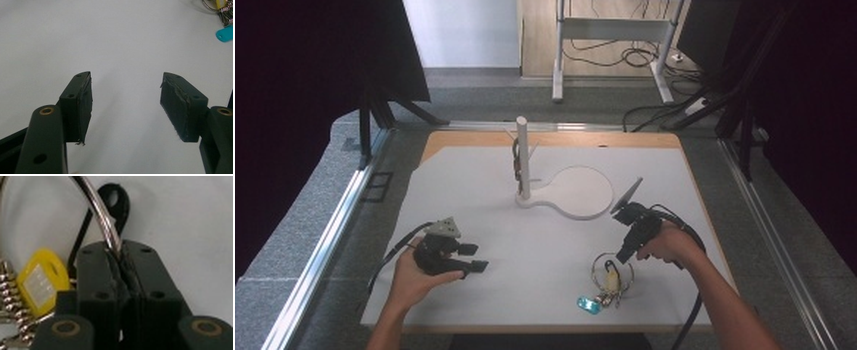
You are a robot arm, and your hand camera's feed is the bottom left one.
**Could you work out the distance between point (x=17, y=342) and the yellow tag at (x=43, y=282), in inches? Reply in plain English.**
Measured in 3D, the distance from point (x=17, y=342) to the yellow tag at (x=43, y=282) is 1.5 in.

**How far is the yellow tag at (x=43, y=282) from me, looking through this camera, in inches? Reply in plain English.**
The yellow tag at (x=43, y=282) appears at a camera distance of 6.2 in.

**How much extra depth does point (x=17, y=342) have over point (x=145, y=298), in inches? Reply in plain English.**
The depth offset of point (x=17, y=342) relative to point (x=145, y=298) is 3.6 in.

**What is the direct line distance between point (x=201, y=303) and point (x=48, y=292), in inches? Reply in plain English.**
Between point (x=201, y=303) and point (x=48, y=292), the distance is 2.6 in.

**Tell me how far into the scene point (x=29, y=324) sits, measured from the camera. Measure in inches. Reply in plain English.**
In camera coordinates, point (x=29, y=324) has a depth of 6.5 in.

**Could you estimate how far point (x=48, y=292) is from the camera, in inches? Reply in plain English.**
The distance from the camera to point (x=48, y=292) is 6.2 in.

**Could you estimate how far point (x=51, y=264) is from the camera, in inches? Reply in plain English.**
From the viewpoint of this photo, point (x=51, y=264) is 6.2 in away.

